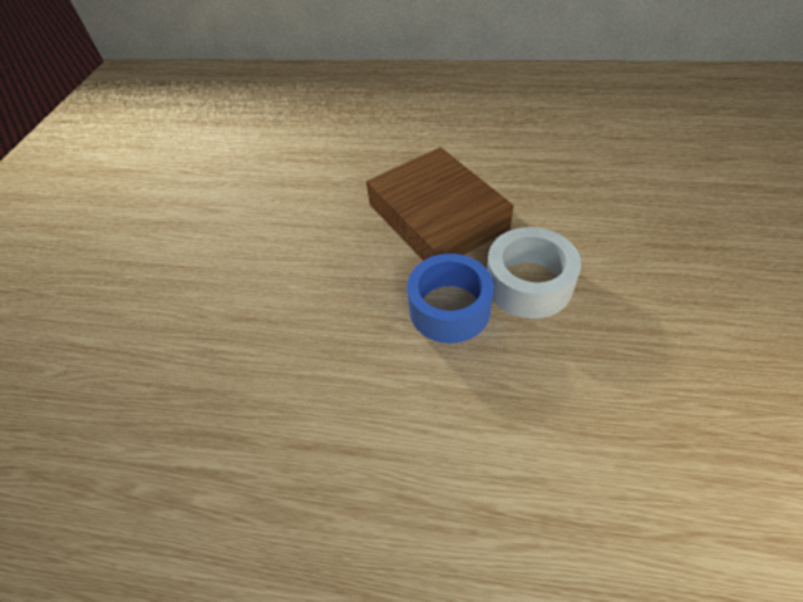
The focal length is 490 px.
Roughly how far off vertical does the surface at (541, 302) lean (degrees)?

0

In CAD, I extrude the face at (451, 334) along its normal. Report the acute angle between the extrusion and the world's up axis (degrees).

90

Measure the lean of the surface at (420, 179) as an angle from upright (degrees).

90

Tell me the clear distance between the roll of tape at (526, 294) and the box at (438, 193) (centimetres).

4

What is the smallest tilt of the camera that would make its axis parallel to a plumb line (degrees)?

38

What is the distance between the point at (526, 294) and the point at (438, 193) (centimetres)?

21

